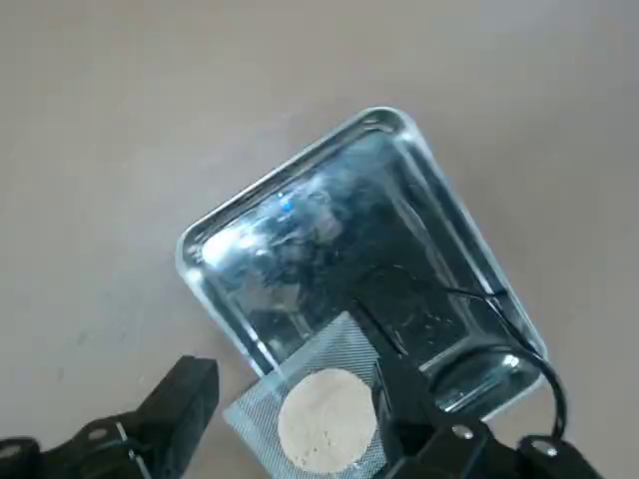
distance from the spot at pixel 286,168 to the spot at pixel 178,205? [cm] 9.2
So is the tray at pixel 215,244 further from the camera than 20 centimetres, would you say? yes
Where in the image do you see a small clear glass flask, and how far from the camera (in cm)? no small clear glass flask in this image
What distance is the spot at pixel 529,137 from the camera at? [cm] 31.5
